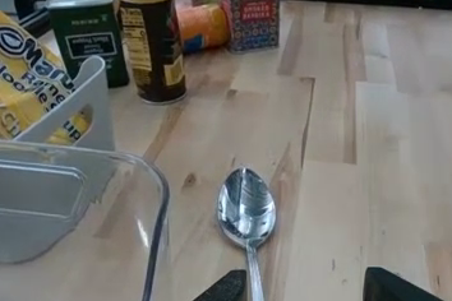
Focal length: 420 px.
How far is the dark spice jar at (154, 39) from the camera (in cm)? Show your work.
True span ≈ 4.8 cm
Edges: (126, 43), (179, 37)
Span in the image = sqrt((179 - 126)^2 + (43 - 37)^2) = 53 px
Distance = focal length * true span / span in the image = 420 * 4.8 / 53 = 38.0 cm
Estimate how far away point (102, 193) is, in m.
0.308
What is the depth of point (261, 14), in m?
0.478
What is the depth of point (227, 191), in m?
0.280
